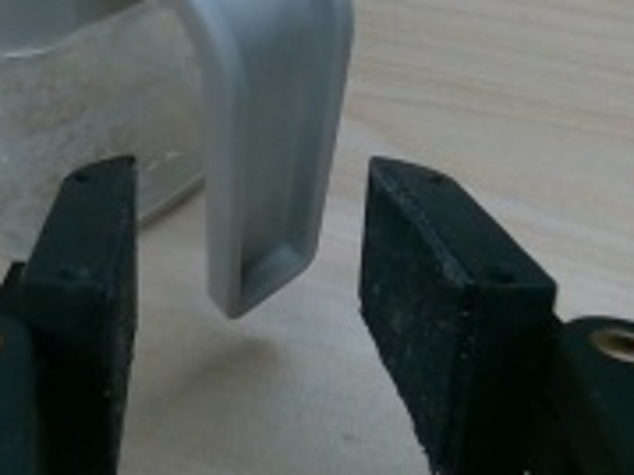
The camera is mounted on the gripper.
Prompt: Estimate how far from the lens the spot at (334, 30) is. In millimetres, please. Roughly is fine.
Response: 107mm

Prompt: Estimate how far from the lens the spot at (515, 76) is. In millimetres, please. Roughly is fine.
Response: 218mm

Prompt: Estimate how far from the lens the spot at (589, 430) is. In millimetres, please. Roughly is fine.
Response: 67mm

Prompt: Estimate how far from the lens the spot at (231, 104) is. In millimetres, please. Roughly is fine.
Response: 102mm

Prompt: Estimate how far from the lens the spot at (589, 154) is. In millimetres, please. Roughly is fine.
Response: 207mm

